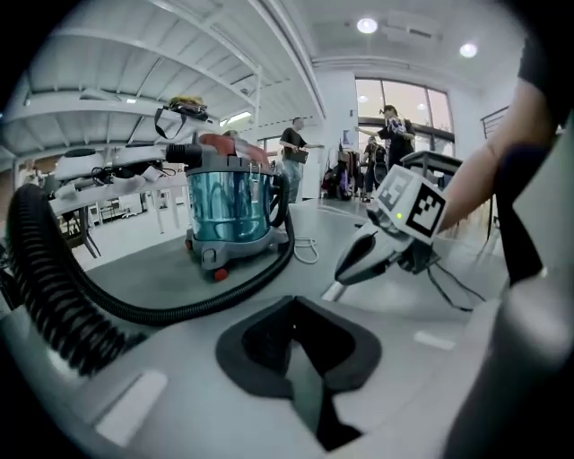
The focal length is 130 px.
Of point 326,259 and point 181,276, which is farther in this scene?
point 326,259

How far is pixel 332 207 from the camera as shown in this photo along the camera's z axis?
2064 millimetres

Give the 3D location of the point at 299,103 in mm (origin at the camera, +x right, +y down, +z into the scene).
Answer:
(240, -3505, 2974)

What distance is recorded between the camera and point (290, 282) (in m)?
0.401

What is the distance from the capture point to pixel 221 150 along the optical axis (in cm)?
34.5

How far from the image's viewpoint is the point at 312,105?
9.749 feet

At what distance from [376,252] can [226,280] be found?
0.402m

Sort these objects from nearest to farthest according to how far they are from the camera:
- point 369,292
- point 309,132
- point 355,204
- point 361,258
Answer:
point 361,258 → point 369,292 → point 355,204 → point 309,132

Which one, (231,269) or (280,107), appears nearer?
(231,269)

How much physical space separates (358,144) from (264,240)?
4.587 metres

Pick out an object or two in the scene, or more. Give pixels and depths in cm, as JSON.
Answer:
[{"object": "teal canister vacuum", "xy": [231, 207], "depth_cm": 40.0}]

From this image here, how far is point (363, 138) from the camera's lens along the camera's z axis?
11.646ft

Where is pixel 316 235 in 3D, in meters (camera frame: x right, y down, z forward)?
(0.158, 0.040, 0.820)

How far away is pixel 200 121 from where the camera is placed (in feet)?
2.134

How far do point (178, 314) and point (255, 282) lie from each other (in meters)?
0.199

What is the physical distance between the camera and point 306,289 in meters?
0.374

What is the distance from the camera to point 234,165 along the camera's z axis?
14.07 inches

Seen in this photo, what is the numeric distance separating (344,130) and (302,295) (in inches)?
192.52
